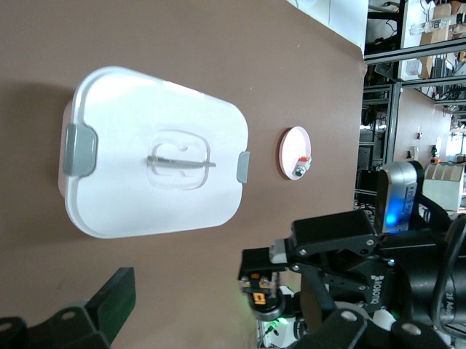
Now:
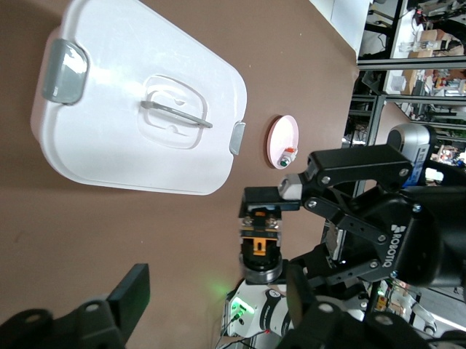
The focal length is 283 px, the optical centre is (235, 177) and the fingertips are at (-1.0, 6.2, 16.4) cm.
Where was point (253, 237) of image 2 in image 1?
[252, 292]
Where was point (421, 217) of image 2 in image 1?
[395, 270]
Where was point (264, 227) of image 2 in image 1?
[259, 286]
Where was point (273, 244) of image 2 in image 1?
[269, 296]
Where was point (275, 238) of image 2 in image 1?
[270, 293]
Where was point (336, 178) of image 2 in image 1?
[311, 251]
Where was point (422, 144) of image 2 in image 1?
[409, 183]
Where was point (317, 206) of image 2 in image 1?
[300, 269]
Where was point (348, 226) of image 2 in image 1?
[330, 282]
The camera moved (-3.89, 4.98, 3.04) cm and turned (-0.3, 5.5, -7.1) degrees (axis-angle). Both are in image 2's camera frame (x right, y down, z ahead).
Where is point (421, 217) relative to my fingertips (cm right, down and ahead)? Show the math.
In image 1: (395, 270)
Lens distortion: small
With the camera's turn undone = (395, 270) rotated by (0.3, -5.5, 7.1) degrees = (349, 281)
Disparity in x = 349 - 421 = -72 px
Pixels from centre = 349 - 235 = 114 px
Depth = (focal length × move right - pixels from centre × move ahead) / disparity = (283 × (-3.89) - 114 × 3.04) / (-72) = (-1100.87 - 346.56) / (-72) = -1447.43 / (-72) = 20.1 cm
Right of the camera ≈ 13.4 cm
Down from the camera ≈ 2.8 cm
Offset = (right, down, depth) - fingertips = (13.4, 2.8, 20.1) - (-1.0, 6.2, 16.4) = (14.4, -3.4, 3.7) cm
Between the fingers? no
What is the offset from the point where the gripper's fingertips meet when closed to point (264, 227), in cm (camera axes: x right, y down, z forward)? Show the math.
In image 1: (259, 286)
Lens distortion: small
With the camera's turn undone = (259, 286) rotated by (0.3, -5.5, 7.1) degrees = (218, 285)
Disparity in y = 285 - 227 = 58 px
Pixels from centre = 285 - 177 = 108 px
Depth = (focal length × move down - pixels from centre × move ahead) / disparity = (283 × 4.98 - 108 × 3.04) / 58 = (1409.34 - 328.32) / 58 = 1081.02 / 58 = 18.6 cm
Right of the camera = (x - centre x) × depth / focal length = (264 - 235) × 18.6 / 283 = 1.9 cm
Down from the camera = (y - centre y) × depth / focal length = (227 - 177) × 18.6 / 283 = 3.3 cm
Offset = (right, down, depth) - fingertips = (1.9, 3.3, 18.6) - (-1.0, 6.2, 16.4) = (2.9, -2.9, 2.2) cm
Between the fingers? no
